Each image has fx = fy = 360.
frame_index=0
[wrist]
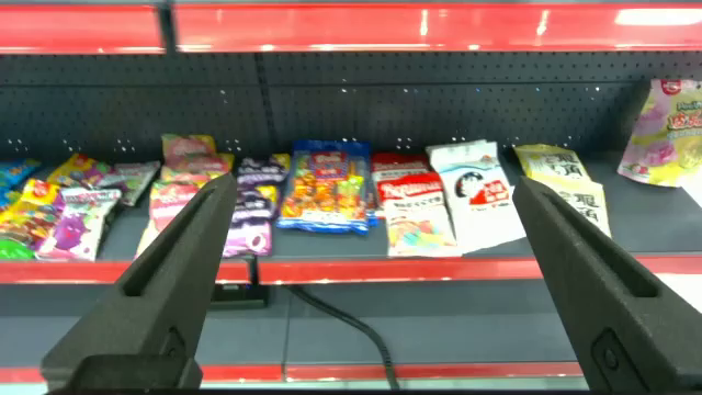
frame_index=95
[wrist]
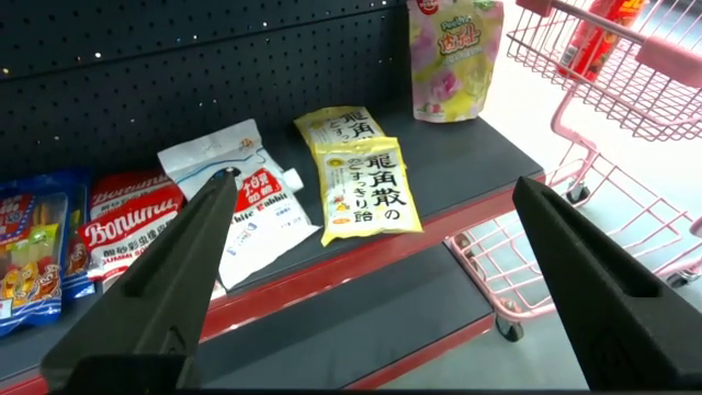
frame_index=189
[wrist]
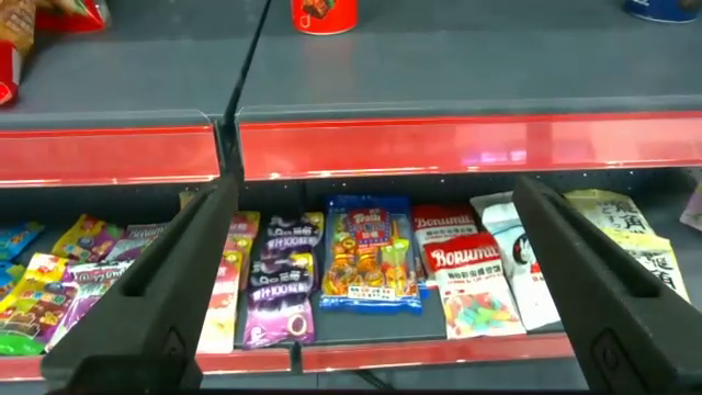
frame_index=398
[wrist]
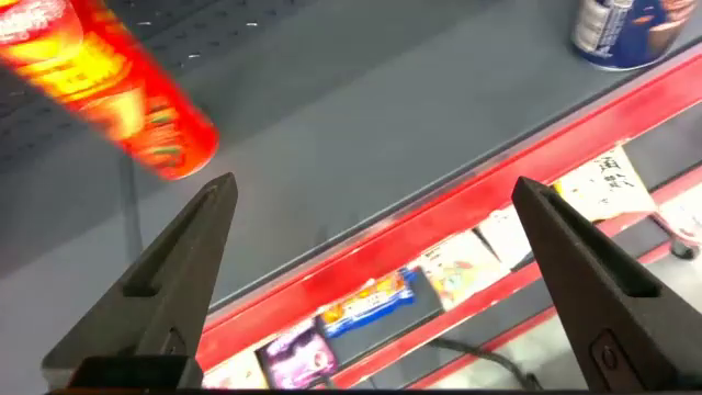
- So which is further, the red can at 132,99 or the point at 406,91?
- the point at 406,91
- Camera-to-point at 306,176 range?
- 29.7 centimetres
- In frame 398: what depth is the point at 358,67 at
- 34.7 centimetres
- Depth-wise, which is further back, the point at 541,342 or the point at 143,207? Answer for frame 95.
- the point at 541,342
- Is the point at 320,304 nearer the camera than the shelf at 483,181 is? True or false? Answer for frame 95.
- false
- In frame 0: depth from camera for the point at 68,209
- 67.6 centimetres
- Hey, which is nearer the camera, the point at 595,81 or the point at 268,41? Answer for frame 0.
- the point at 268,41
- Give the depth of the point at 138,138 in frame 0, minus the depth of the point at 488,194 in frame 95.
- 24.0 centimetres
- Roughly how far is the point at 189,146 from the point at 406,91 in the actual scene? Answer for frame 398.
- 19.9 centimetres
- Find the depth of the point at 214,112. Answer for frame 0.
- 73.6 centimetres
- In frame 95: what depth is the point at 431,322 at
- 81.8 centimetres
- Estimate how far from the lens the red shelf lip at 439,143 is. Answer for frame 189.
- 25.0 centimetres
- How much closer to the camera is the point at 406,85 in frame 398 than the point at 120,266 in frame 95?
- 9.2 centimetres
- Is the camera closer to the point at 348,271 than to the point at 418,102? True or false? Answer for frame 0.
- true
